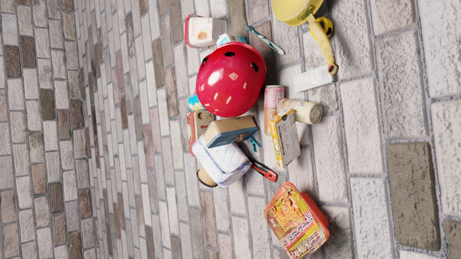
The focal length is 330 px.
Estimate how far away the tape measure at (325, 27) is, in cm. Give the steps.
Edge pixels: (309, 30), (333, 30)
Actual size ≈ 6.0 cm
Size in pixels = 333 − 309 = 24 px
Depth = focal length × actual size ÷ size in pixels = 330 × 6.0 ÷ 24 = 82.5 cm
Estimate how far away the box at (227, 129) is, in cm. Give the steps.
Edge pixels: (203, 137), (257, 125)
Actual size ≈ 17.4 cm
Size in pixels = √((257 − 203)² + (137 − 125)²) = 55 px
Depth = focal length × actual size ÷ size in pixels = 330 × 17.4 ÷ 55 = 104.4 cm
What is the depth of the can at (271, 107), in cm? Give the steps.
Edge pixels: (270, 85), (270, 135)
Actual size ≈ 14.8 cm
Size in pixels = 135 − 85 = 50 px
Depth = focal length × actual size ÷ size in pixels = 330 × 14.8 ÷ 50 = 97.7 cm
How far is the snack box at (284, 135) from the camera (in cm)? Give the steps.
Edge pixels: (280, 112), (288, 164)
Actual size ≈ 14.2 cm
Size in pixels = √((288 − 280)² + (164 − 112)²) = 53 px
Depth = focal length × actual size ÷ size in pixels = 330 × 14.2 ÷ 53 = 88.4 cm
